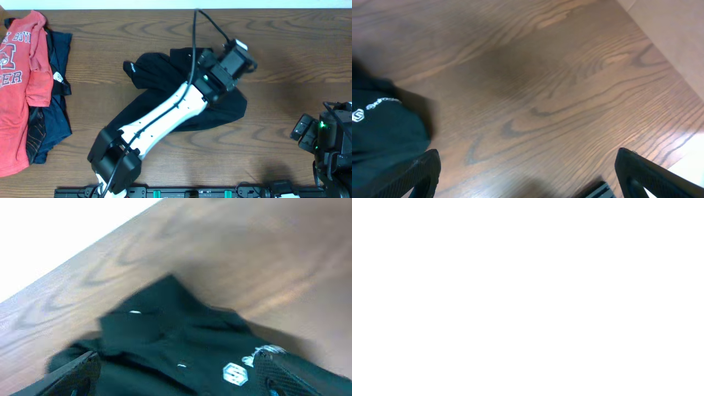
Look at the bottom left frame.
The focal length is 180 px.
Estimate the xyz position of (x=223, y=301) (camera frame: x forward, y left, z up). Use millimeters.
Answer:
(301, -78, -6)

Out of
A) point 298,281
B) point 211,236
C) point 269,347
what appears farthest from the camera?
point 211,236

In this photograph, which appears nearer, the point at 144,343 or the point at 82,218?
the point at 144,343

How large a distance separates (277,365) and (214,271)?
0.848 ft

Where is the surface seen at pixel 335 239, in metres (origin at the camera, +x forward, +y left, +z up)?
(0.283, -0.252, 0.093)

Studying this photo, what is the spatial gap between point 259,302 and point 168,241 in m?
0.21

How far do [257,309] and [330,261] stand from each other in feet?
0.44

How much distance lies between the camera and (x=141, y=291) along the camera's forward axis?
346mm

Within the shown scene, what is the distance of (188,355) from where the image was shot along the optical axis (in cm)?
24.9

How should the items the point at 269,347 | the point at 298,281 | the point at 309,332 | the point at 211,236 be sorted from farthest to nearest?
the point at 211,236 > the point at 298,281 > the point at 309,332 > the point at 269,347

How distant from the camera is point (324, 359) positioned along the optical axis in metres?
0.24

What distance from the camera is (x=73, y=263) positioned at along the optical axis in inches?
16.93

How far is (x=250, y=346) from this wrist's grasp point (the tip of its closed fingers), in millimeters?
160

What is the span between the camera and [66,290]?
0.41 m

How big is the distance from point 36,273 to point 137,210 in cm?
30.5

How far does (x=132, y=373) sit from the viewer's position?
26.3 cm

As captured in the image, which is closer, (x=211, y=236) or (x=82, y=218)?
(x=211, y=236)

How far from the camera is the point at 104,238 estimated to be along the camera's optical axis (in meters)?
0.43

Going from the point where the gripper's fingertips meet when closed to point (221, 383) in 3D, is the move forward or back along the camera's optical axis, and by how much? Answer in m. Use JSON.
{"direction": "forward", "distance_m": 0.126}

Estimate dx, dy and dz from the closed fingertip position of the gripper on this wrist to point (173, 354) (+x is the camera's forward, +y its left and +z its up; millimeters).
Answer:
(163, 6, -49)

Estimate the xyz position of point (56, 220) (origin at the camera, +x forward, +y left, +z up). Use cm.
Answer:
(36.8, 25.2, 16.1)

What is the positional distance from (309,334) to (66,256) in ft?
1.72

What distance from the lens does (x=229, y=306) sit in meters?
0.30

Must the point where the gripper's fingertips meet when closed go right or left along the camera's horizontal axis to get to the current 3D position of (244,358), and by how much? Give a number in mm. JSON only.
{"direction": "right", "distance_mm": 83}

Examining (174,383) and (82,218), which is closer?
(174,383)

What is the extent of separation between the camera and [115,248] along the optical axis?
406 mm

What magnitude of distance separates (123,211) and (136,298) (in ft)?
0.72
